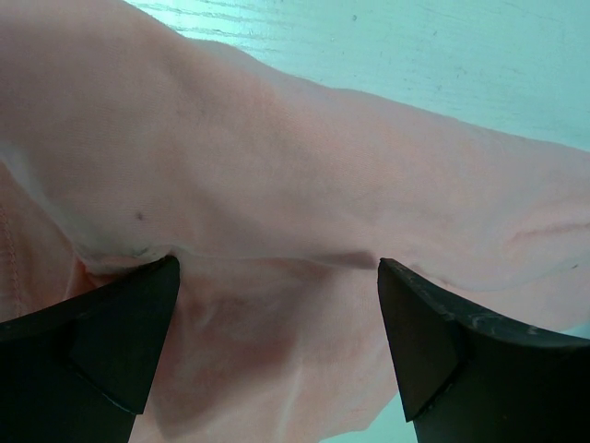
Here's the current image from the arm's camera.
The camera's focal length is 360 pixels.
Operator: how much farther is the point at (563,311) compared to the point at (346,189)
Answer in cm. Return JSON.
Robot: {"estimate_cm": 18.5}
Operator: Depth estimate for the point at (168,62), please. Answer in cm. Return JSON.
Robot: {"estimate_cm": 12.3}
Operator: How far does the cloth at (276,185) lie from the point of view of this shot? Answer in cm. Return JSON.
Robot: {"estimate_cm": 15.5}
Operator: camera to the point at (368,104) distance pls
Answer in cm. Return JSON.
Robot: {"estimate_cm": 17.2}
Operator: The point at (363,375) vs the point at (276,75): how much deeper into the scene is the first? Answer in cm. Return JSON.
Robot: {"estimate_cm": 7.7}
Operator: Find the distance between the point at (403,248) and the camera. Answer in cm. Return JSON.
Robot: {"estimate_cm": 21.1}
